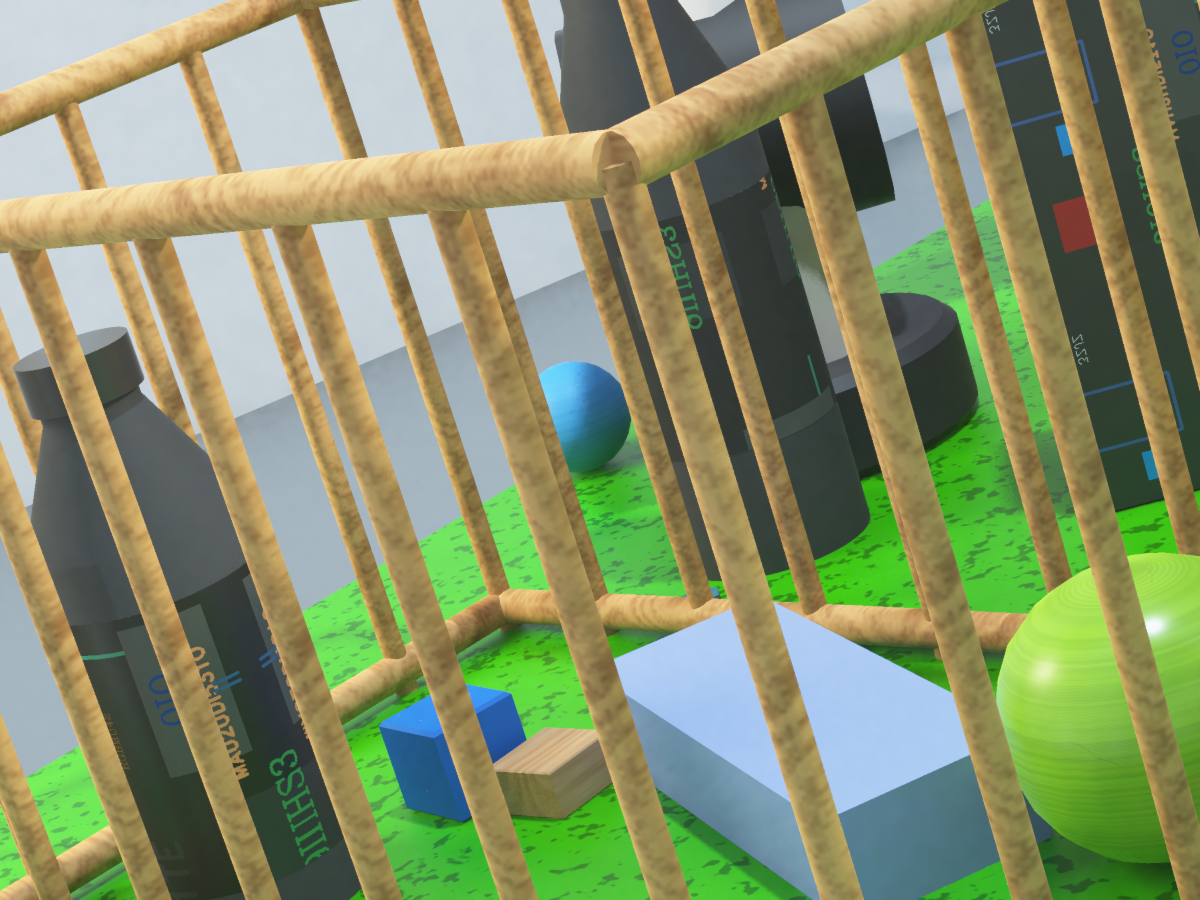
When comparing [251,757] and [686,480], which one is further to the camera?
[686,480]

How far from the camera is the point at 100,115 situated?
155.13 inches

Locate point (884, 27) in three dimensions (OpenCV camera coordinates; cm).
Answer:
(4.9, -7.3, 52.8)

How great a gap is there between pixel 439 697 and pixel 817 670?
0.654 ft

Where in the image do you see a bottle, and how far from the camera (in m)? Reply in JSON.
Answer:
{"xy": [209, 627], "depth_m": 0.754}

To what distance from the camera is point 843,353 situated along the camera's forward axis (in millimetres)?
1000

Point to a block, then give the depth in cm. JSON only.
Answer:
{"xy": [862, 745], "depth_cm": 70.8}

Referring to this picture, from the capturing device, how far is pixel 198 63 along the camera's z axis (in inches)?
34.21

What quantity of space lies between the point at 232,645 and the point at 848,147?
1.013 feet

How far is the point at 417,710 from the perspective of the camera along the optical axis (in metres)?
0.823

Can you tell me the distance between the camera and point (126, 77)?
851 mm

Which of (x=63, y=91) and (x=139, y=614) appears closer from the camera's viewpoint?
(x=139, y=614)

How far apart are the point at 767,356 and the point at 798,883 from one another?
0.240 m

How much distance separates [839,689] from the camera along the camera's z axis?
0.745 m

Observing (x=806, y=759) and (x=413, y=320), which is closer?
(x=806, y=759)

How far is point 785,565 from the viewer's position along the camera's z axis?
3.034 ft

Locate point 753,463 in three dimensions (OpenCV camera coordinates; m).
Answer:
(0.046, 0.004, 0.916)

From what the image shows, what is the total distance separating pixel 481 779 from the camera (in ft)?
1.923

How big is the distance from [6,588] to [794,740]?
316.4 cm
